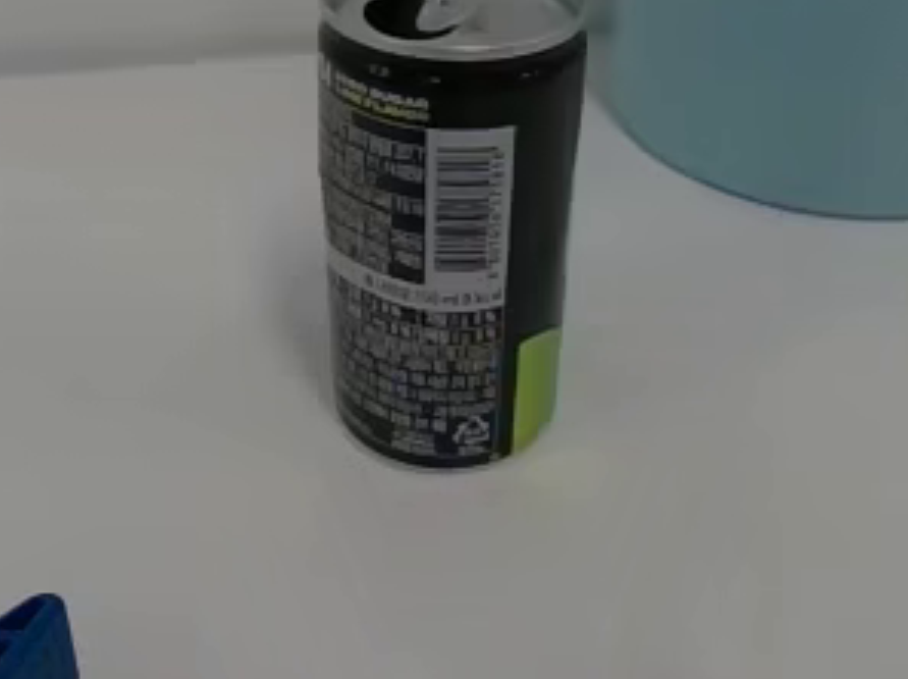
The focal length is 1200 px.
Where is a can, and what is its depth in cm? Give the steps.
Pixel: (447, 123)
Endpoints: (325, 207), (567, 207)
Span in pixels = 567 - 325 = 242 px
True span: about 4.9 cm
Distance from the camera = focal length * true span / span in pixels = 1200 * 4.9 / 242 = 24.3 cm
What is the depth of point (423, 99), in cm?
21.9
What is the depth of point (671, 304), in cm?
33.2
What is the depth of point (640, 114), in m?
0.402
